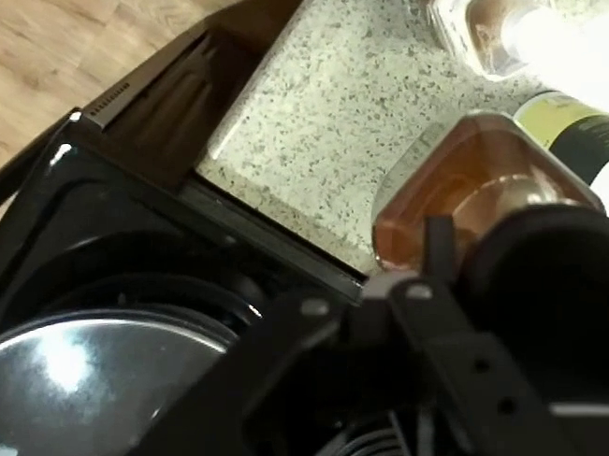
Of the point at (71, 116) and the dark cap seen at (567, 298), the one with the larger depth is the point at (71, 116).
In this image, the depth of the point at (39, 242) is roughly 22 inches.
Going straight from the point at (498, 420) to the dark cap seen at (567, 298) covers 2 inches.
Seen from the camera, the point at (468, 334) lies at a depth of 4 inches.
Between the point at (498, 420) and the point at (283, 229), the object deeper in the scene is the point at (283, 229).
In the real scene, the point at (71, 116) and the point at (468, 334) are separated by 20 inches, point to point.
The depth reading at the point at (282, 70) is 22 inches.
